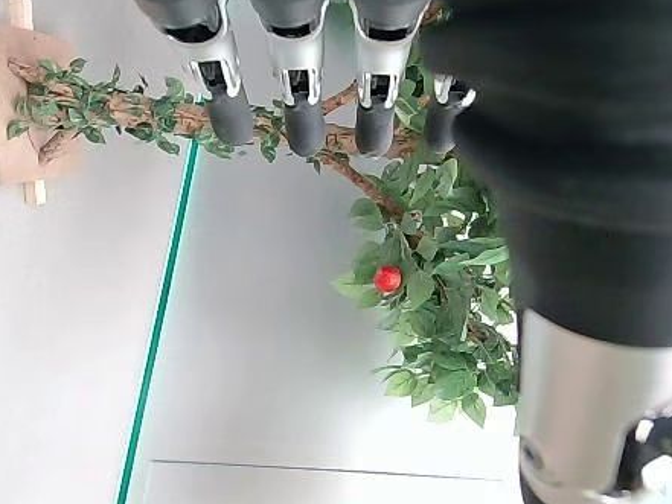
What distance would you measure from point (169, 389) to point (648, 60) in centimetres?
136.3

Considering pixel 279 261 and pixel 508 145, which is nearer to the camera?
pixel 508 145

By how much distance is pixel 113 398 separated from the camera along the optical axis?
111.3cm

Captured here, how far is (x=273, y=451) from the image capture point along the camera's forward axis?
3.982 feet

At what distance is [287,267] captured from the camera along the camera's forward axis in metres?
1.420

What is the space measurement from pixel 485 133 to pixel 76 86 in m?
0.868

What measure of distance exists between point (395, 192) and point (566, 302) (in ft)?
2.411

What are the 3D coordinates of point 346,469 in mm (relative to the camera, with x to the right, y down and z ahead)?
(28, 572, 1201)

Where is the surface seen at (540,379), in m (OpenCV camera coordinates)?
(0.037, 0.023, 0.081)

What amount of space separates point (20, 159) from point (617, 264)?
34.37 inches

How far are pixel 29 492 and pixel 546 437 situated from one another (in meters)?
1.003

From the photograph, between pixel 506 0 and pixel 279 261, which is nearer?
pixel 506 0

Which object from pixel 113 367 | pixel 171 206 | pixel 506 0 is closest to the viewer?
pixel 506 0

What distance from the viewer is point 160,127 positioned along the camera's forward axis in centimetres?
80.5

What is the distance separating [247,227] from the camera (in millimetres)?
1463

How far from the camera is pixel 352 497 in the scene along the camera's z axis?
1.173m

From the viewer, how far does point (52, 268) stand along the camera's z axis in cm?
88.5

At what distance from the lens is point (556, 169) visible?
0.060m

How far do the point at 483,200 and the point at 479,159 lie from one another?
2.063 feet

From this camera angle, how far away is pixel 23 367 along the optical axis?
0.807 m

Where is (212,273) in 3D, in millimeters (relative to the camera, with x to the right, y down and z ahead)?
(-352, 67, 1402)

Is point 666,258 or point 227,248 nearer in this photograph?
point 666,258

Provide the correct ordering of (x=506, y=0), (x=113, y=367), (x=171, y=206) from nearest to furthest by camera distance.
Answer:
(x=506, y=0) < (x=113, y=367) < (x=171, y=206)
